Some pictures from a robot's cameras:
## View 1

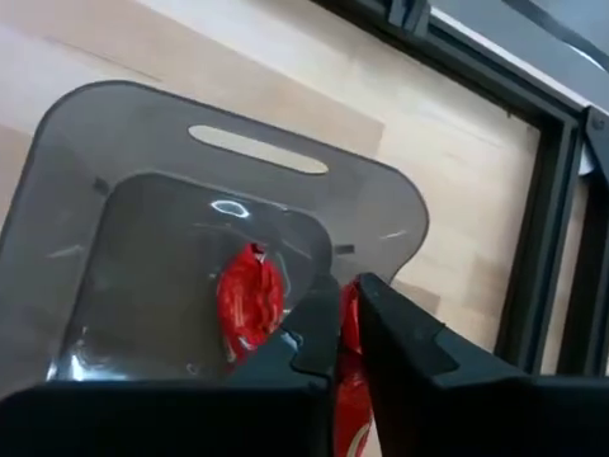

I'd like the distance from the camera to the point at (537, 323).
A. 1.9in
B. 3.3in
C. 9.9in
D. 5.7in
C
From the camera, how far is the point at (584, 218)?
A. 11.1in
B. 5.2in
A
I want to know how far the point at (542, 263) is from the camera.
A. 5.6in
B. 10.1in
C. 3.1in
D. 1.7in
B
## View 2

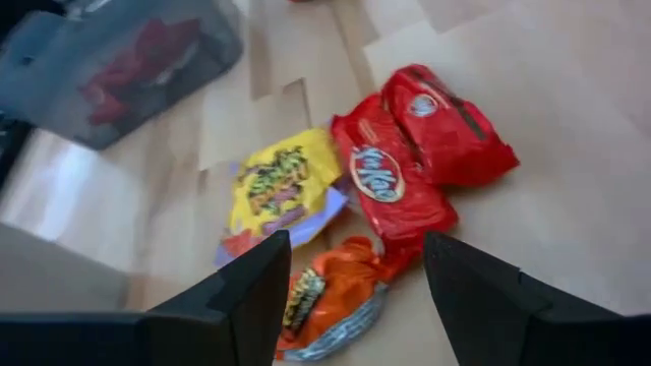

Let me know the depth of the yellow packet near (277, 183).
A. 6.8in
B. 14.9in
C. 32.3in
A
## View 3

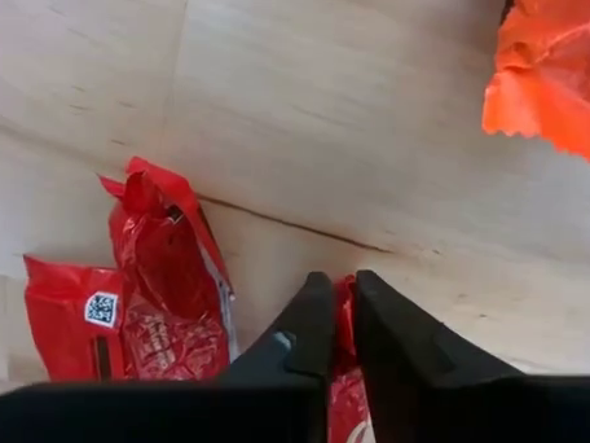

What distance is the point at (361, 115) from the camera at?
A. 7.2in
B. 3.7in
B
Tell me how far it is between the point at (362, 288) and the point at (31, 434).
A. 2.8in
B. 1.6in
A
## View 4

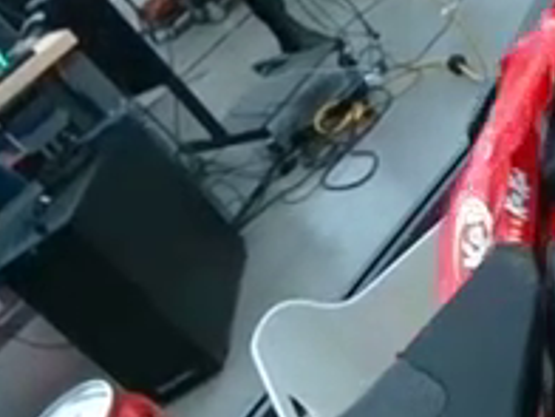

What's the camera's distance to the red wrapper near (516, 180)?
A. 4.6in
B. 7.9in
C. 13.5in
A
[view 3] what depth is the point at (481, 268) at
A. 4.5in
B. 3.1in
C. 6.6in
A
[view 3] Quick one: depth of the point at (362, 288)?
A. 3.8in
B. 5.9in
A
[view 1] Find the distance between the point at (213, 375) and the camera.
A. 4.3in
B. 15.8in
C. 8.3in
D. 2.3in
C
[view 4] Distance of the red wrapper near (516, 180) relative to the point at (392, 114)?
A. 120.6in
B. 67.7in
A
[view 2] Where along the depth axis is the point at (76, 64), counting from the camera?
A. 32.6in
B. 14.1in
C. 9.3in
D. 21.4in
C
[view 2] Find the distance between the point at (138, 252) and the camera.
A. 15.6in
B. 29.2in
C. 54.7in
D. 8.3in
D
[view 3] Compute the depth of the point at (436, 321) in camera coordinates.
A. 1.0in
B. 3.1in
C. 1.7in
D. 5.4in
B
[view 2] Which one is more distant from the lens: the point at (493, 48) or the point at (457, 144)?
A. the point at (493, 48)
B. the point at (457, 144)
A
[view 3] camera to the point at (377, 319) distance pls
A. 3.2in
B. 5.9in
A
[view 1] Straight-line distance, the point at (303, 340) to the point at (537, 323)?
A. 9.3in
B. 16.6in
A
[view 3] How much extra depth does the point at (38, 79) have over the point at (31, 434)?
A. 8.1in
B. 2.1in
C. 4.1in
B
